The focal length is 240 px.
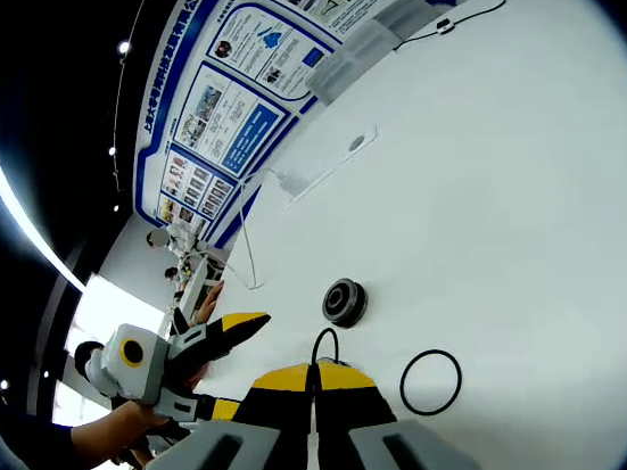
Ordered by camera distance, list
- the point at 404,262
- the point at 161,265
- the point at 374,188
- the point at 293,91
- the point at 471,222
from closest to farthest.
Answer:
the point at 471,222, the point at 404,262, the point at 374,188, the point at 293,91, the point at 161,265

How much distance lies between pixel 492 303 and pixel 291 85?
7.259ft

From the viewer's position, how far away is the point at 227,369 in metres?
0.385

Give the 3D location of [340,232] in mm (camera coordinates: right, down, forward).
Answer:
(35, -3, 309)

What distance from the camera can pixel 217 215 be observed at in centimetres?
342.8

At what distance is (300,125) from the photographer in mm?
2091

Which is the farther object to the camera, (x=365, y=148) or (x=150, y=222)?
(x=150, y=222)

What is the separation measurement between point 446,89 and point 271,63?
196.2 cm

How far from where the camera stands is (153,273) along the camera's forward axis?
364.2 cm

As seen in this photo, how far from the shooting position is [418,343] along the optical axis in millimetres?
141

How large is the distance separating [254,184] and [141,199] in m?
2.311

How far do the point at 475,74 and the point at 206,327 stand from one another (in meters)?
0.462

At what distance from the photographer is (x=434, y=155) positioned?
227mm

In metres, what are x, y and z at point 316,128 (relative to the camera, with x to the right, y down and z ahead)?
(0.012, -0.402, 0.842)

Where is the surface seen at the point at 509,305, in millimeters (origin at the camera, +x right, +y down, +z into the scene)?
(113, 39, 101)

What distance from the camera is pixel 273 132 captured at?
2.261 m

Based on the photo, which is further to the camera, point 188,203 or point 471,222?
point 188,203

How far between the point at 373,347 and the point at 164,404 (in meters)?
0.200

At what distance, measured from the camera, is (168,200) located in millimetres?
3287

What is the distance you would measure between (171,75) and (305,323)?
2687mm

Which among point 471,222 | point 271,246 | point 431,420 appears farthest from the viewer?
point 271,246

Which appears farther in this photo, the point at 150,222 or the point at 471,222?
the point at 150,222

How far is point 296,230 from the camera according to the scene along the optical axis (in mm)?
444
